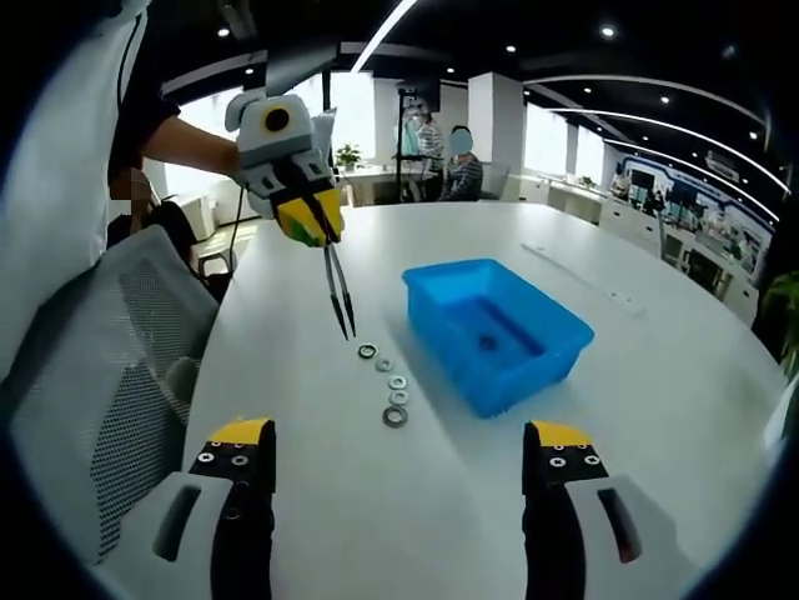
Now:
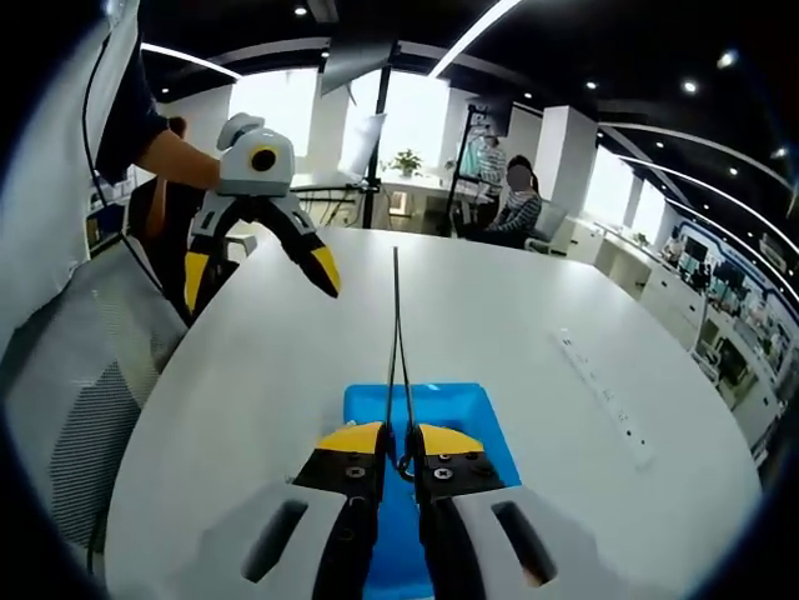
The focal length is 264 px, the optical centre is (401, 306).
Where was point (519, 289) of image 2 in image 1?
[488, 226]
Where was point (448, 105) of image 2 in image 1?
[375, 95]
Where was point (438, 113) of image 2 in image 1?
[367, 104]
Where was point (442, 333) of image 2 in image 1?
[443, 258]
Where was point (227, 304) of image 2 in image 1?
[249, 281]
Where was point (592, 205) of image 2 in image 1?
[532, 161]
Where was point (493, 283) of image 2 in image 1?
[466, 225]
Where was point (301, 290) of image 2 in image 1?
[312, 256]
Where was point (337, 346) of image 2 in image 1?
[367, 280]
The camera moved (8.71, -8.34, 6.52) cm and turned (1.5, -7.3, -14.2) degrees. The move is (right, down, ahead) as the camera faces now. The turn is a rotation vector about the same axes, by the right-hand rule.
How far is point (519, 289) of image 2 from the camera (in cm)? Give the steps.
Match in image 1: (488, 226)
Lens distortion: too large to triangulate
Depth ~ 54.8 cm
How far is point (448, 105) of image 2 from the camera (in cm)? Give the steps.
Match in image 1: (375, 95)
Lens distortion: too large to triangulate
Depth ~ 321.6 cm
